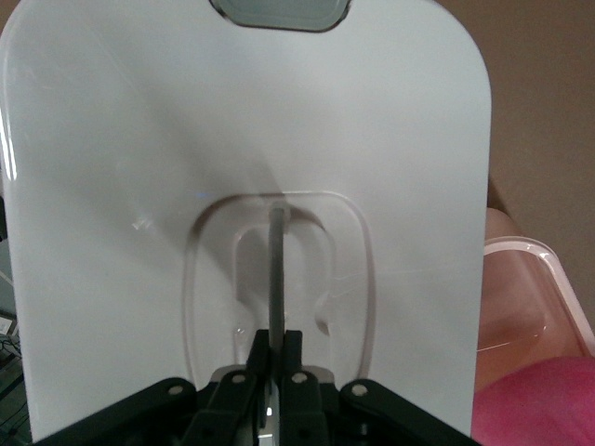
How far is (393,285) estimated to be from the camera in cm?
19.1

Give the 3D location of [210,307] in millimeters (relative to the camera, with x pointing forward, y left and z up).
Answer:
(168, 42, -38)

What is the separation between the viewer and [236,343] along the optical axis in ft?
0.57

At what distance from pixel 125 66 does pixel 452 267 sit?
0.606 ft

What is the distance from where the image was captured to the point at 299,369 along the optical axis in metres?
0.12

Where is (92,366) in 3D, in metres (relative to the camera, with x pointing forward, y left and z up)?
(0.161, 0.094, -0.063)

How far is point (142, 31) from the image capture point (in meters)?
0.14

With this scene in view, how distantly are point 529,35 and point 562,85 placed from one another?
0.07 m

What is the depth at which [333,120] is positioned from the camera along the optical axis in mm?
168

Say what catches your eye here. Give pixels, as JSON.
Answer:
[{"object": "clear recessed handle", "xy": [277, 269]}]

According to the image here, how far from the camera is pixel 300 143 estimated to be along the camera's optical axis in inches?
6.57

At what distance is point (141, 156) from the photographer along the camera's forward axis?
6.03 inches

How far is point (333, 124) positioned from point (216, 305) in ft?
0.33

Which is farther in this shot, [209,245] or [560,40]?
[560,40]

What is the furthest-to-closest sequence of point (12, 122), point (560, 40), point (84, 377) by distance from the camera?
point (560, 40) > point (84, 377) > point (12, 122)

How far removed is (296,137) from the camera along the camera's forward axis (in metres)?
0.17

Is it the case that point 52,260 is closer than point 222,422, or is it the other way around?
point 222,422

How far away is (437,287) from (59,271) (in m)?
0.18
